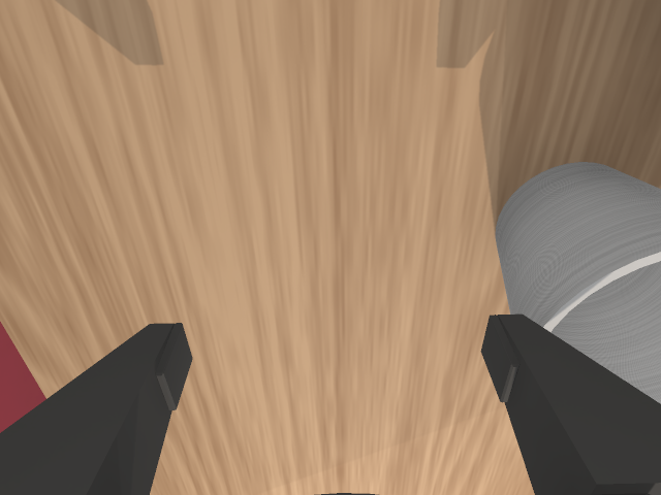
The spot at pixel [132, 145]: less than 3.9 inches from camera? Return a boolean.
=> false
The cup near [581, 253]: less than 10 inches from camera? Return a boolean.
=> true
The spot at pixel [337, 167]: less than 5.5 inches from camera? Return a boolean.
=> false
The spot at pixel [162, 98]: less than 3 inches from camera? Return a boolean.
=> false
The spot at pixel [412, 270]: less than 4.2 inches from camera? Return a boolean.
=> false
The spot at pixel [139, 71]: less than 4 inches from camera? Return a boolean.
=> false
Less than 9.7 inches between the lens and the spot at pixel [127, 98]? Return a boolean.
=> true
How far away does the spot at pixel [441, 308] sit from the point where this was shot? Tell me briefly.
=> Its depth is about 8.8 inches.
